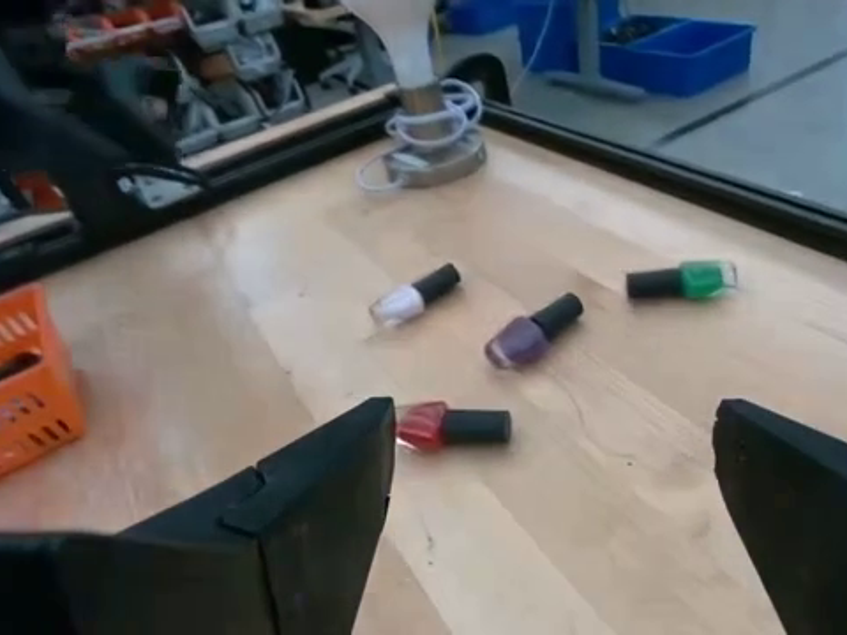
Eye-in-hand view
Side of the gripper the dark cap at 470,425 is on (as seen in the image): left
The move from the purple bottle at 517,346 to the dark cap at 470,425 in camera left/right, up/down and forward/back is 0.02 m left, 0.04 m down and 0.04 m back.
